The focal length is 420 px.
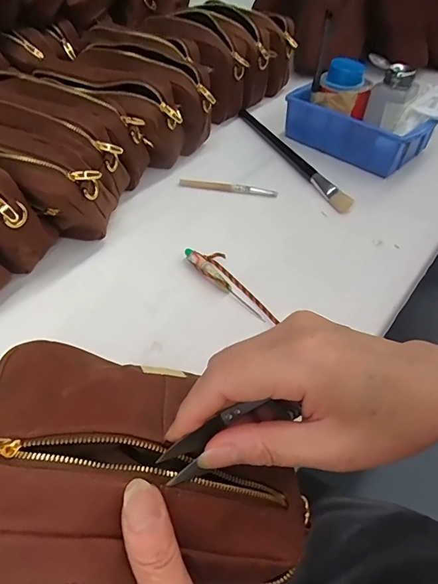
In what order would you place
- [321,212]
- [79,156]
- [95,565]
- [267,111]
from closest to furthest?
[95,565] < [79,156] < [321,212] < [267,111]

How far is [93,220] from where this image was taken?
439mm

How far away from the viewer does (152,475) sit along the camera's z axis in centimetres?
19.1

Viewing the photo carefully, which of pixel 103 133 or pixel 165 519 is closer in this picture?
pixel 165 519

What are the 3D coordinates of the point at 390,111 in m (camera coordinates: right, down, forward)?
(0.243, -0.256, 0.591)

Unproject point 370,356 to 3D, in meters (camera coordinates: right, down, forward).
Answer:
(0.067, 0.029, 0.184)

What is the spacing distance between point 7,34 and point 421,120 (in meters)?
0.610

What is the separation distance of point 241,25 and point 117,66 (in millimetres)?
268

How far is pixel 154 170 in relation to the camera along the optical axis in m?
0.595

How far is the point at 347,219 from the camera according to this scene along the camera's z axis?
1.686 feet

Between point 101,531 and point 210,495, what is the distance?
51mm

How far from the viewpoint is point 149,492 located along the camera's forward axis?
18.0cm

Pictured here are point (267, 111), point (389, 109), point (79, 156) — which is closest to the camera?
point (79, 156)

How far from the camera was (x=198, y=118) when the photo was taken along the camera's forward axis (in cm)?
58.3

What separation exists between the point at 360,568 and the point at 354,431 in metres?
0.348

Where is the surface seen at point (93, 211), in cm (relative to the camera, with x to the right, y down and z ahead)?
(-12.9, -8.3, 43.1)

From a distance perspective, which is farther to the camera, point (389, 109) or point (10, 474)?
point (389, 109)

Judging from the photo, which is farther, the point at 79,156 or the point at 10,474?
the point at 79,156

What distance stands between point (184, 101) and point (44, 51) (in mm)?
245

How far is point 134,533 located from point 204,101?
1.756 feet

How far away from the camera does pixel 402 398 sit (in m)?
0.178

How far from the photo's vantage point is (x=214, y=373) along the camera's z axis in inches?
7.17

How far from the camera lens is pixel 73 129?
1.405ft
